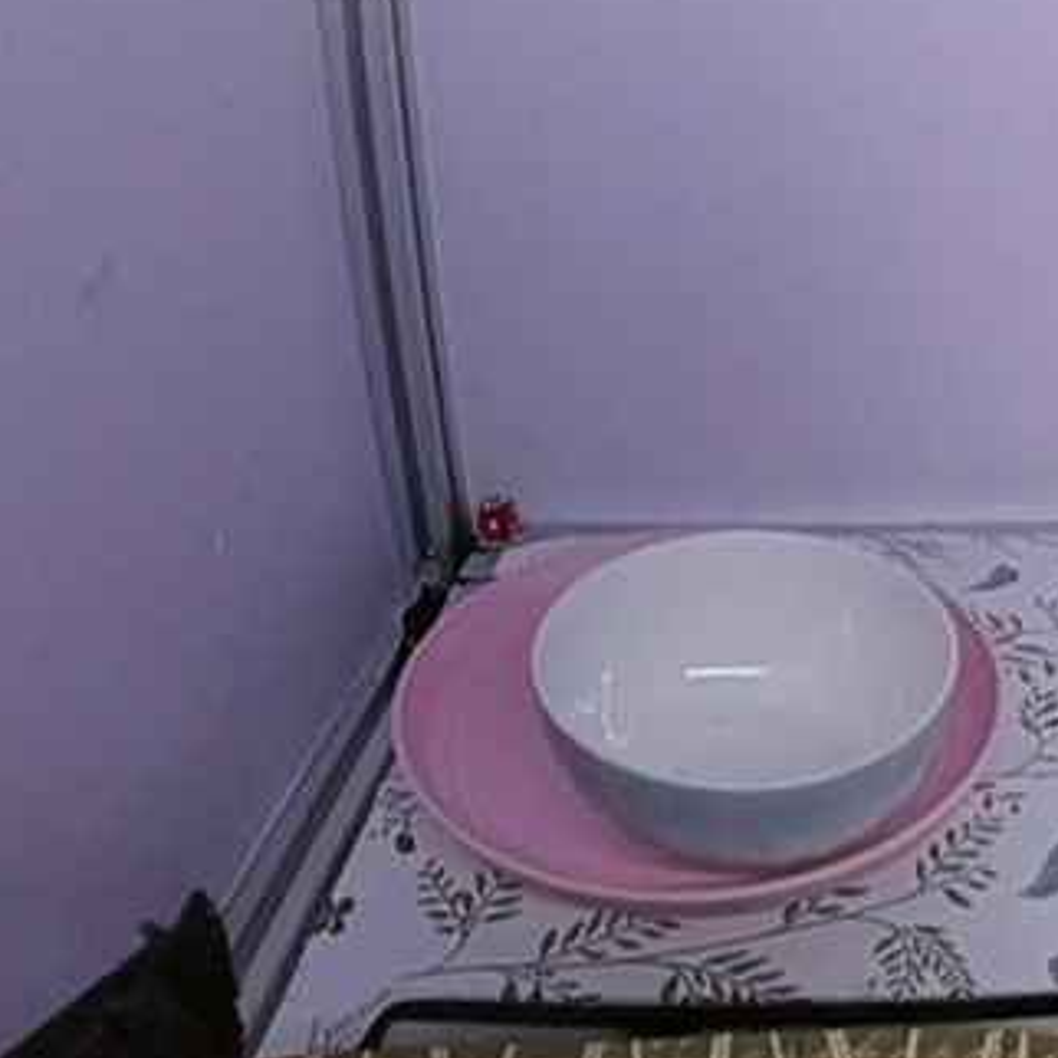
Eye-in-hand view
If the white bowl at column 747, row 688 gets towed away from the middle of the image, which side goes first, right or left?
right
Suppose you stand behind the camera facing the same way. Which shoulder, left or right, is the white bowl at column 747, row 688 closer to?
right
